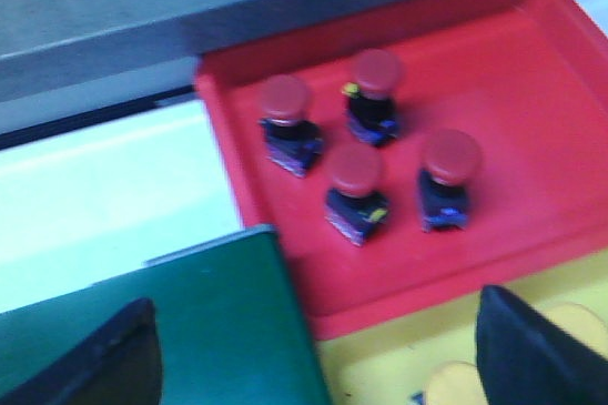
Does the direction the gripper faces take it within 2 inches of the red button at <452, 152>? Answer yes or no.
no

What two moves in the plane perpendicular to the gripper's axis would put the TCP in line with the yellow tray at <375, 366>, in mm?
To center the yellow tray at <375, 366> on the tool axis, the gripper moves 36 millimeters to the right and 161 millimeters down.

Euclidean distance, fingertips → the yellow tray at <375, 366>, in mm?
The yellow tray at <375, 366> lies roughly 251 millimeters from the fingertips.

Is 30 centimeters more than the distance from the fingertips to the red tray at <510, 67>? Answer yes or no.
no

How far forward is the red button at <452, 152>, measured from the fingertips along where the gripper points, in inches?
The fingertips would come level with the red button at <452, 152> after a forward move of 8.9 inches.

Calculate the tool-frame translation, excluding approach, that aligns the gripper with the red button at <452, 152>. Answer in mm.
To center the red button at <452, 152> on the tool axis, the gripper moves 82 millimeters to the right and 29 millimeters down.

